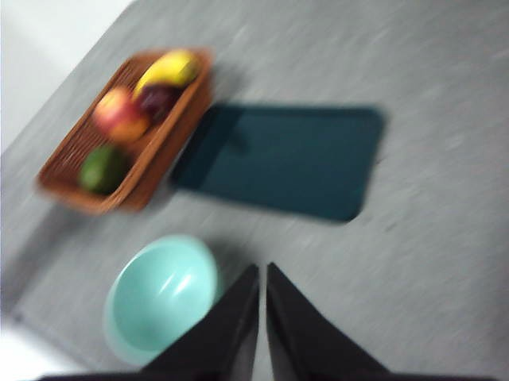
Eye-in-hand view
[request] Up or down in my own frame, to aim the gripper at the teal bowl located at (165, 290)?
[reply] Down.
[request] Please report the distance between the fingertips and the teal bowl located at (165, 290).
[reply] Around 30.9 centimetres.
